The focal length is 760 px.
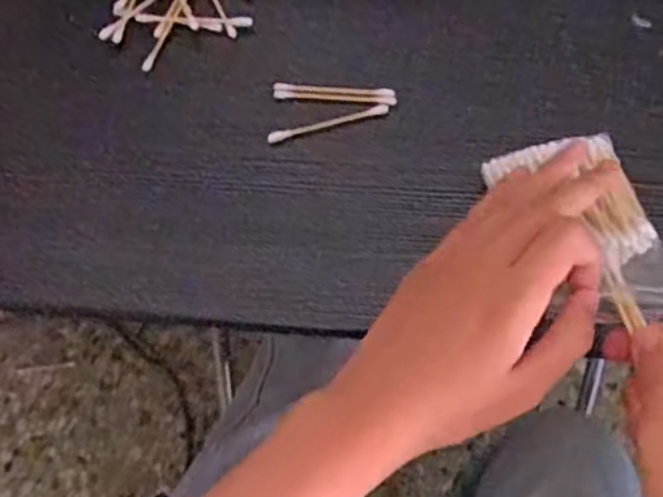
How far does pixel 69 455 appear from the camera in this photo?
0.882 metres

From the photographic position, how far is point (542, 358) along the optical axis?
12.14 inches

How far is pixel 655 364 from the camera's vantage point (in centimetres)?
31.8

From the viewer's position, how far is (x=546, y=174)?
346 millimetres

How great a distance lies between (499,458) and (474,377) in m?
0.348

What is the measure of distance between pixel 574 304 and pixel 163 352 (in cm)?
67.1

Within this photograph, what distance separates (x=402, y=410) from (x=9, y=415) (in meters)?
0.751

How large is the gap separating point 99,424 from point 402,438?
0.673 metres

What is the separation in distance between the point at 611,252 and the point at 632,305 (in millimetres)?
28

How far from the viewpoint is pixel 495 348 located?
0.993ft

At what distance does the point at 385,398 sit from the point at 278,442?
47mm

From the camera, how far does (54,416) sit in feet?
2.981

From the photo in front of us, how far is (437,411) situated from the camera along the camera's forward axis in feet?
0.992

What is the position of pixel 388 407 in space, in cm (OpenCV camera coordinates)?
(2.3, 6.4, 30.1)

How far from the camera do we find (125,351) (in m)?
0.919

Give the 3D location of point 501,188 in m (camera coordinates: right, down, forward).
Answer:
(0.079, -0.027, 0.349)

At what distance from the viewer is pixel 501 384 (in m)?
0.303

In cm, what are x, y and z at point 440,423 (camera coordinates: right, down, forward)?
(4.4, 7.1, 30.3)
